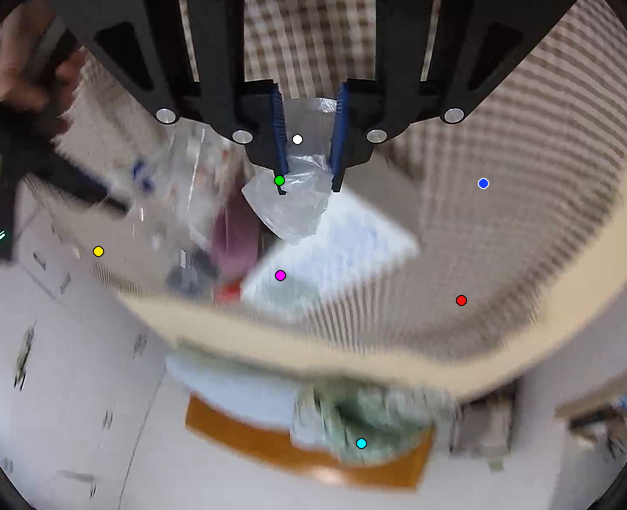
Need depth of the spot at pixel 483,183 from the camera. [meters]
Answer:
0.176
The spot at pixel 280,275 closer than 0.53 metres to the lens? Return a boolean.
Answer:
true
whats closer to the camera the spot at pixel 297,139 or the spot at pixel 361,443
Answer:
spot at pixel 297,139
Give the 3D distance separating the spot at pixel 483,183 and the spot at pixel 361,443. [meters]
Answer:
0.839
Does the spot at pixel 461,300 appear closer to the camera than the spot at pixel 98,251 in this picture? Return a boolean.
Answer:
true
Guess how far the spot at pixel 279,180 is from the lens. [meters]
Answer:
0.109
